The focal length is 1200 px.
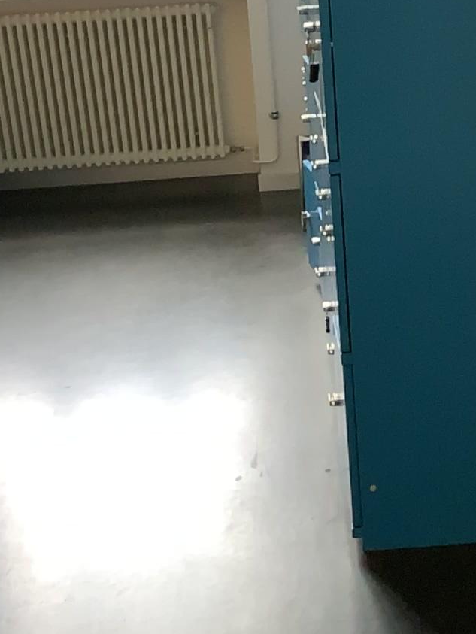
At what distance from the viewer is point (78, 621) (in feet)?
8.44

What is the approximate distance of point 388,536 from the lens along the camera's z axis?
8.78 feet

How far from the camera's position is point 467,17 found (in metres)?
2.26

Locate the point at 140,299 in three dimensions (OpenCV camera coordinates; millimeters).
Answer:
(-344, -63, 4313)

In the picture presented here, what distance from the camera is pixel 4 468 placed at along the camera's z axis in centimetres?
323

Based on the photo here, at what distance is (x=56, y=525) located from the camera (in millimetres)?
2934

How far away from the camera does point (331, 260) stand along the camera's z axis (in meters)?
2.46

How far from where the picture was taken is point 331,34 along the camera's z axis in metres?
2.30

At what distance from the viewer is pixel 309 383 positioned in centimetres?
353

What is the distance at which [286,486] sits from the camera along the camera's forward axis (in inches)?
118
